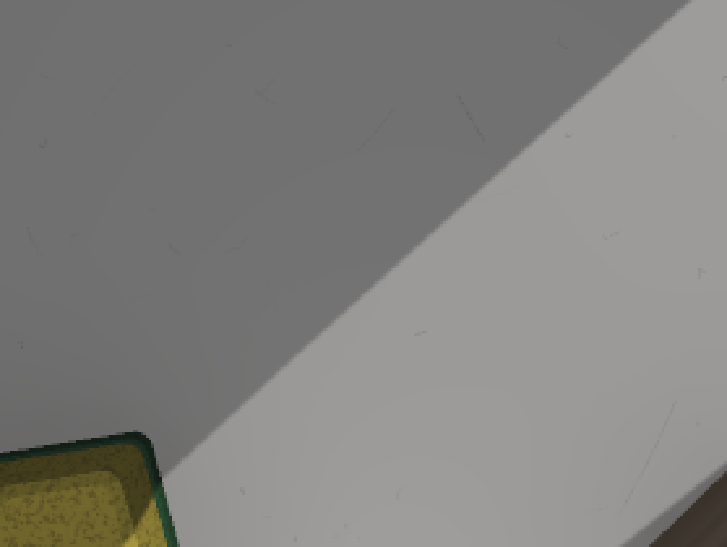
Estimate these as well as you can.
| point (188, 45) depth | 21.0cm |
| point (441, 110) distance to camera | 20.9cm |
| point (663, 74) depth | 20.4cm |
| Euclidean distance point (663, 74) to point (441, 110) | 4.3cm |
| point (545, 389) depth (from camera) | 21.9cm |
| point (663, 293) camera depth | 21.3cm |
